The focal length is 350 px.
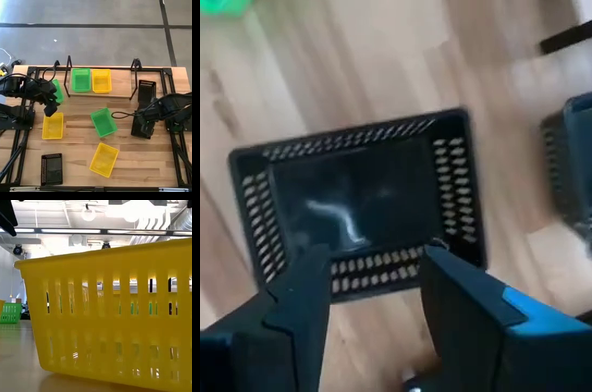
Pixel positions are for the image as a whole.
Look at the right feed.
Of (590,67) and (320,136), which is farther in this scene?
(590,67)

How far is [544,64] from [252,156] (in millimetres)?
233

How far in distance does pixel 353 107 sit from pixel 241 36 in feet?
0.319

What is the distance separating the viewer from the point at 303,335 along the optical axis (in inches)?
2.46

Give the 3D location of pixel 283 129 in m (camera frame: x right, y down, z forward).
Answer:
(-0.086, -0.050, 0.260)

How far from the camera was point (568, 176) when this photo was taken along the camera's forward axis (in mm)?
280

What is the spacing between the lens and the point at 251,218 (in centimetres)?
21.9

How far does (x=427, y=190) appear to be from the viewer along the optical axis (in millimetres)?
289

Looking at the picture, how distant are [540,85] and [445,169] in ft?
0.342

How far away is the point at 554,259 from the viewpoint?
0.322 m

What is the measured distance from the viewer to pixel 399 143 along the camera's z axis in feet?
0.913

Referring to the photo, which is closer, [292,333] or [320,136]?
[292,333]

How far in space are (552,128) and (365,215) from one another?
154 millimetres

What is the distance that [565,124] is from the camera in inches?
10.21

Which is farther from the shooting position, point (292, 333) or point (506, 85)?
point (506, 85)

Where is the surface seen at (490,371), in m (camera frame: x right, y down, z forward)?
(0.017, 0.032, 0.068)

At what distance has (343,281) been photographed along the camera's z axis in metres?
0.250
